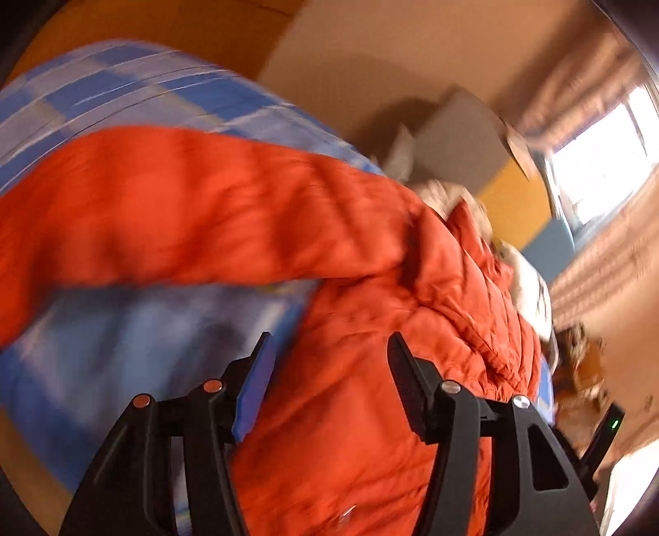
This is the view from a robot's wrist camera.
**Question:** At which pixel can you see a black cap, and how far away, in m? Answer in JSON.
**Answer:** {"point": null, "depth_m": null}

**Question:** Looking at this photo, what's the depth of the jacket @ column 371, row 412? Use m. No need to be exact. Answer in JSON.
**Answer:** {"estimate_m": 0.14}

